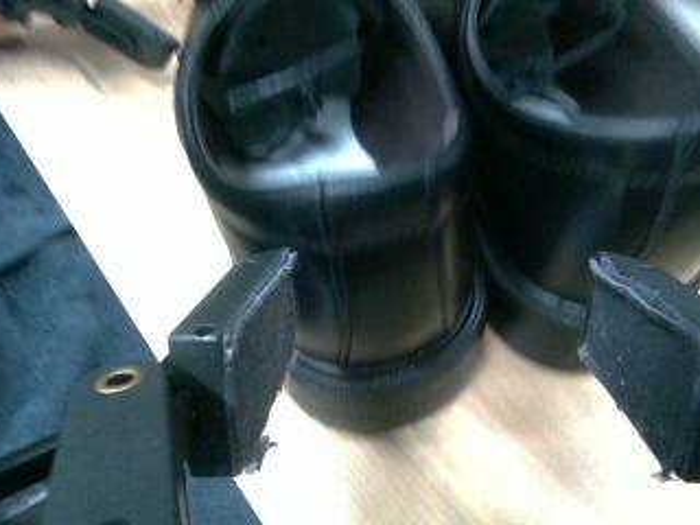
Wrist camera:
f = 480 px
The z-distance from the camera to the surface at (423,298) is 13.1 centimetres.
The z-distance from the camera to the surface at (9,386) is 22.2 centimetres.
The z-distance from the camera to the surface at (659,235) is 11.6 centimetres.
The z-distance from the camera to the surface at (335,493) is 15.4 centimetres.
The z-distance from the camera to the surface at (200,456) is 7.4 centimetres.
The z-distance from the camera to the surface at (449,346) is 14.7 centimetres.
